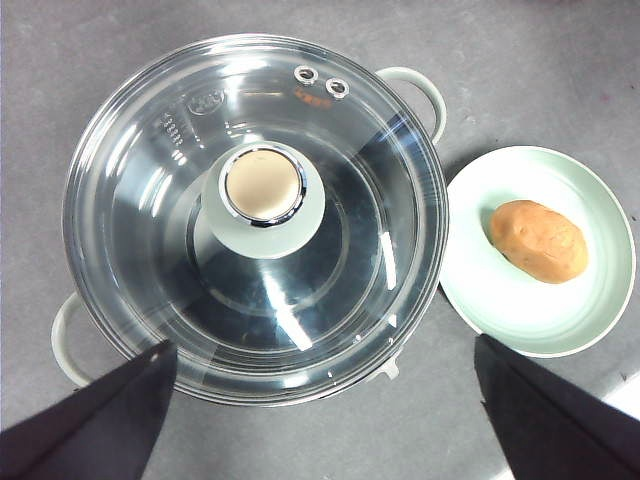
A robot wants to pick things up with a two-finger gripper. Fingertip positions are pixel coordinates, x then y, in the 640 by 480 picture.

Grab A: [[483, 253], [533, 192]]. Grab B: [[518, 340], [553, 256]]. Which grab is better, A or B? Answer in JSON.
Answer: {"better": "A", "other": "finger_hits_object"}

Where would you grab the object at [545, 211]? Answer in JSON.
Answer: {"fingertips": [[516, 282], [549, 202]]}

